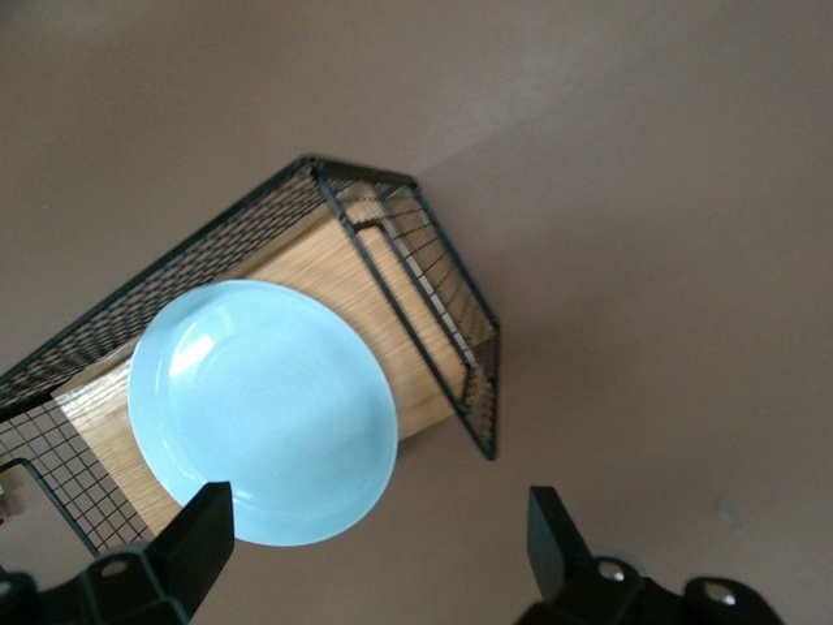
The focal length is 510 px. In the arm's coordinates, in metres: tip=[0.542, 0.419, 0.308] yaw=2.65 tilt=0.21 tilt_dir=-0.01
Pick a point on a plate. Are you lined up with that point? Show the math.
Plate: at (255, 391)
Where the gripper would land: (447, 356)
Error right in the image ≈ -0.127 m
Error up in the image ≈ -0.026 m
Image right, in the arm's axes = (cos(yaw), sin(yaw)) = (cos(2.65), sin(2.65)) = (-0.882, 0.472)
Image up, in the arm's axes = (-sin(yaw), cos(yaw)) = (-0.472, -0.882)
Move = error right · image right + error up · image up = -0.127 · (-0.882, 0.472) + (-0.026) · (-0.472, -0.882) = (0.124, -0.037) m
New position = tip + move = (0.542, 0.419) + (0.124, -0.037) = (0.666, 0.382) m
Distance to move = √(0.124² + (-0.037)²) = 0.129 m
Lined up (within 0.02 m)? 0.129 ≥ 0.02, so no
